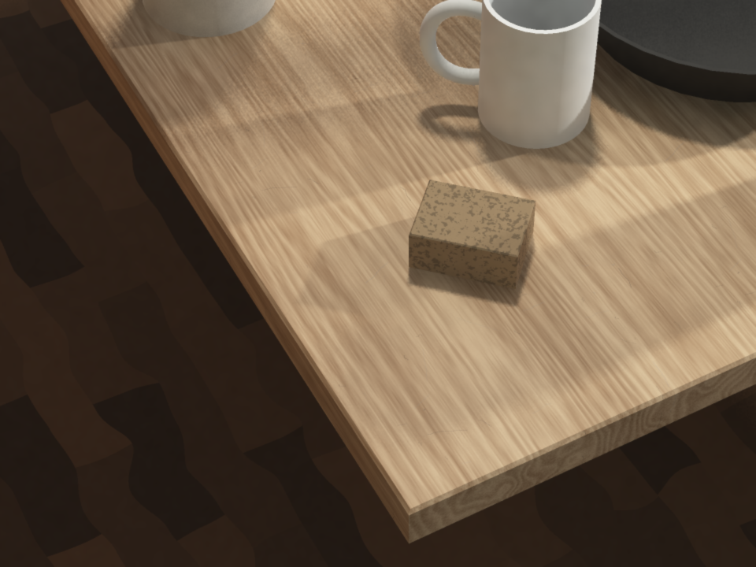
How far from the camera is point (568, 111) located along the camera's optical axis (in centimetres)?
106.8

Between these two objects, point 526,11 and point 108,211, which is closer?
point 526,11

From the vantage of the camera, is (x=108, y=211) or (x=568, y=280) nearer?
(x=568, y=280)

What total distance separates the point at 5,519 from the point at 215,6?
2.732 feet

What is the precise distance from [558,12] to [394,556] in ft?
2.68

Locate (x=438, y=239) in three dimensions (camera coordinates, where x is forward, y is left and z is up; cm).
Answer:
(99.9, -3.3, 2.4)

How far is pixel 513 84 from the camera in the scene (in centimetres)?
105.0

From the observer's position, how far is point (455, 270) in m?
1.01

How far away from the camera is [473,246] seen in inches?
39.19

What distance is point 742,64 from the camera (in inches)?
44.28

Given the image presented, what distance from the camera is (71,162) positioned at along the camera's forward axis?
7.010ft

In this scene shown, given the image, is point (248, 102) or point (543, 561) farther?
point (543, 561)

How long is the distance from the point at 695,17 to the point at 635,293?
23.4 cm

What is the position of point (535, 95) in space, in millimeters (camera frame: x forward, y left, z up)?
(1052, -91, 109)

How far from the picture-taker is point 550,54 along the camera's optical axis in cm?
102.8

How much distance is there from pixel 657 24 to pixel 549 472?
33.8 centimetres

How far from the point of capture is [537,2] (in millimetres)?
1083
